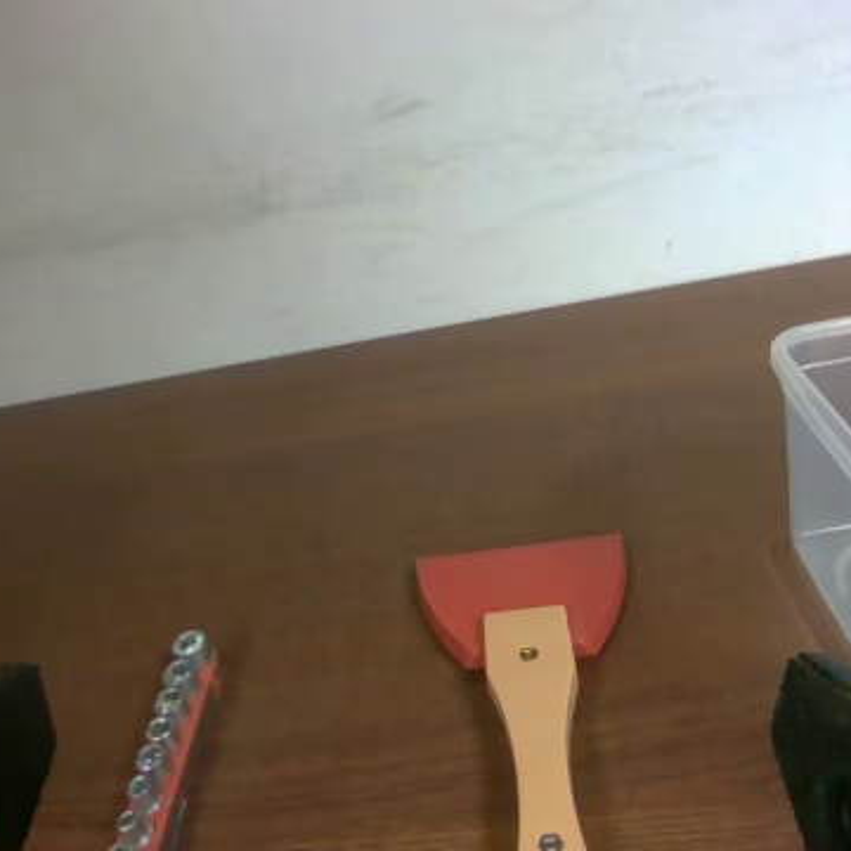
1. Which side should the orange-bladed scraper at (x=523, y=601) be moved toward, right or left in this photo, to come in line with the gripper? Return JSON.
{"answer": "left"}
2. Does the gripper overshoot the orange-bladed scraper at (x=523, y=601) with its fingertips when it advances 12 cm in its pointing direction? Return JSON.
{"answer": false}
